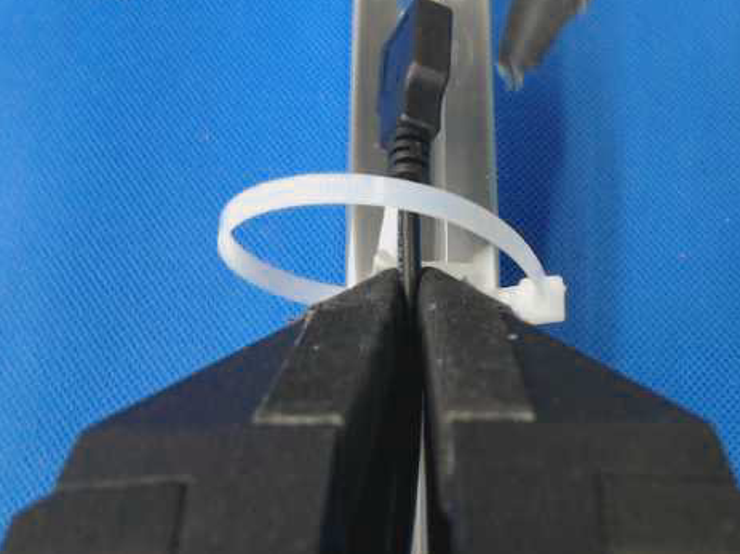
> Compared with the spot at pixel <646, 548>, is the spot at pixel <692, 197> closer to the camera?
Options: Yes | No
No
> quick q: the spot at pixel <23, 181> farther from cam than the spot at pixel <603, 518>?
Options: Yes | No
Yes
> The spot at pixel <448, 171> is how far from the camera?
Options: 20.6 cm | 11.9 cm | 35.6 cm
20.6 cm
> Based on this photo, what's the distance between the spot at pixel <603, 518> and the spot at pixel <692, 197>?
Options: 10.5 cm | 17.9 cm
17.9 cm
